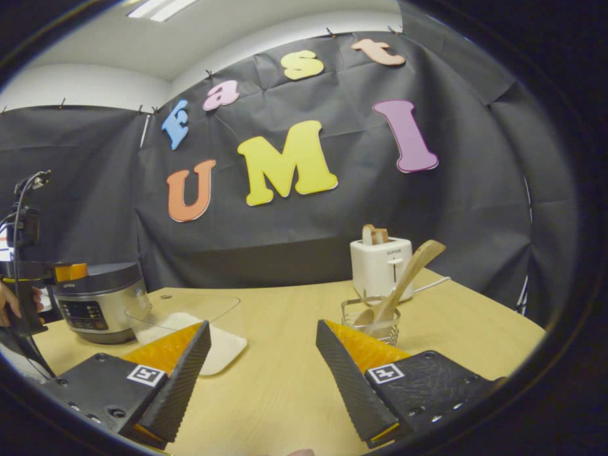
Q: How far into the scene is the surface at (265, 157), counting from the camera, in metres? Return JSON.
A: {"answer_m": 0.797}
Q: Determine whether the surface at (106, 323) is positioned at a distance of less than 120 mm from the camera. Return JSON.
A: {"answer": false}
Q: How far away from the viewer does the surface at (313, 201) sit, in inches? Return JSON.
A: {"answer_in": 29.2}
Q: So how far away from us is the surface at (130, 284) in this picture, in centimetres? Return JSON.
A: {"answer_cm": 33.6}
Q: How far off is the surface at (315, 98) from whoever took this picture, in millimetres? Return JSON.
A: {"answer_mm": 753}
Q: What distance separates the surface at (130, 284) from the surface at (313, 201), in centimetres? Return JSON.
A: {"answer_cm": 61.8}
